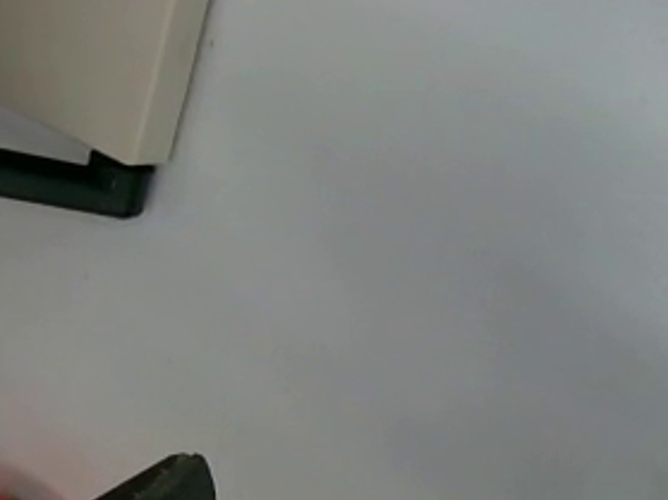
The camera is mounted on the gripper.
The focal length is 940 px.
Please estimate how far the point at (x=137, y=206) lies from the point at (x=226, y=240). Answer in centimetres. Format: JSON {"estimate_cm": 3.8}
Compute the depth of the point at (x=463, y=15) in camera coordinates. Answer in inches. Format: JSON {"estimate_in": 13.5}
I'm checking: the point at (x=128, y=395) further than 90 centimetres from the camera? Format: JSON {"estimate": false}
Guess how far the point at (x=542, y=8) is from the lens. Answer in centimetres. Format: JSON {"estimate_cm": 33.1}
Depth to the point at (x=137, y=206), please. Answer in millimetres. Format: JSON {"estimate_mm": 398}
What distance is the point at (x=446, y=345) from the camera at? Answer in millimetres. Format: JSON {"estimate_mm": 368}
